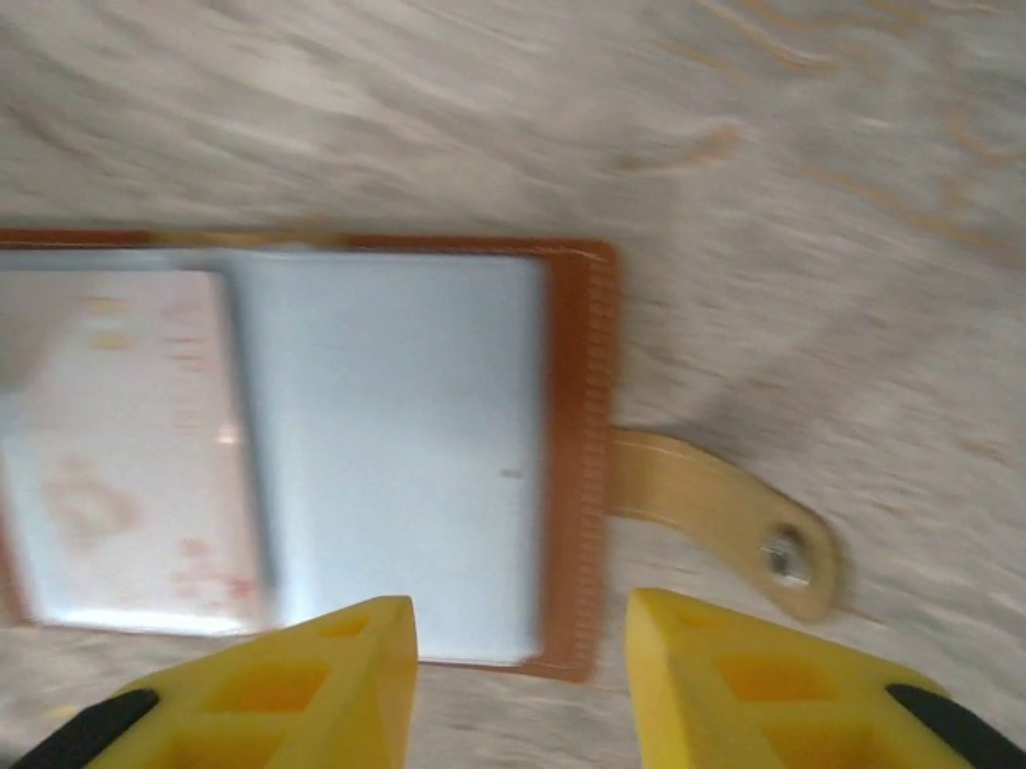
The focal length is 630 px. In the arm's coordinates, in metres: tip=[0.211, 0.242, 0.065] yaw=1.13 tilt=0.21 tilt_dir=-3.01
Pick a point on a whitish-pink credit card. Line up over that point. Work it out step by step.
Whitish-pink credit card: pixel (129, 449)
Going straight down, the gripper lands at: (544, 490)
Gap right in the image: about -0.094 m
Gap up in the image: about 0.009 m
Image right, in the arm's axes = (cos(yaw), sin(yaw)) = (cos(1.13), sin(1.13)) = (0.427, 0.904)
Image up, in the arm's axes = (-sin(yaw), cos(yaw)) = (-0.904, 0.427)
Move = gap right * image right + gap up * image up = -0.094 * (0.427, 0.904) + 0.009 * (-0.904, 0.427) = (-0.048, -0.081) m
Goal = tip + move = (0.211, 0.242) + (-0.048, -0.081) = (0.163, 0.161) m
Length of the move = sqrt((-0.048)^2 + (-0.081)^2) = 0.094 m
Lined up already (within 0.02 m)? 0.094 >= 0.02, so no
